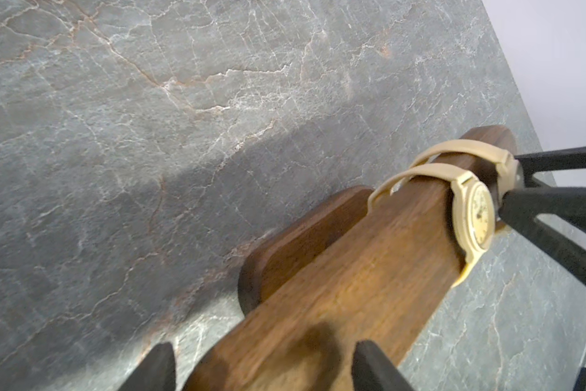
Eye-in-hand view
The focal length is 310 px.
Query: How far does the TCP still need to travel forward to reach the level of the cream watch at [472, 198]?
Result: 2.0 in
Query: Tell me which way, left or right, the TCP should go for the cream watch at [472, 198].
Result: right
